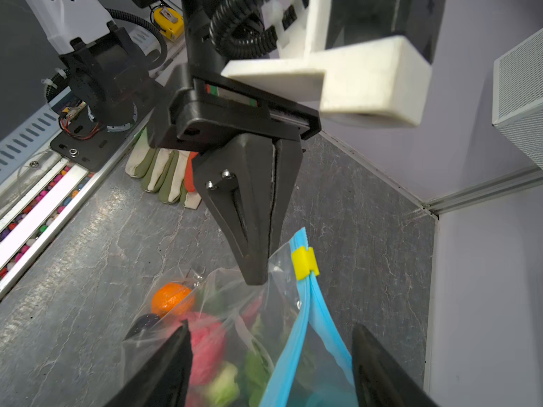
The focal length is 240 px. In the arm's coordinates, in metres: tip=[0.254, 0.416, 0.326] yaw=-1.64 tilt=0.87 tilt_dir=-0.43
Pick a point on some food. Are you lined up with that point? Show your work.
Food: pixel (174, 292)
Where the gripper would land if it went straight down: (189, 304)
Error right in the picture ≈ -0.024 m
Error up in the picture ≈ 0.015 m
Picture right, in the arm's axes = (cos(yaw), sin(yaw)) = (cos(-1.64), sin(-1.64)) = (-0.069, -0.998)
Picture up, in the arm's axes = (-sin(yaw), cos(yaw)) = (0.998, -0.069)
Move = error right × picture right + error up × picture up = -0.024 × (-0.069, -0.998) + 0.015 × (0.998, -0.069) = (0.017, 0.023) m
Target = tip + move = (0.254, 0.416) + (0.017, 0.023) = (0.271, 0.439) m
Length of the move = √(0.017² + 0.023²) = 0.029 m
Lined up (within 0.02 m)? 0.029 ≥ 0.02, so no
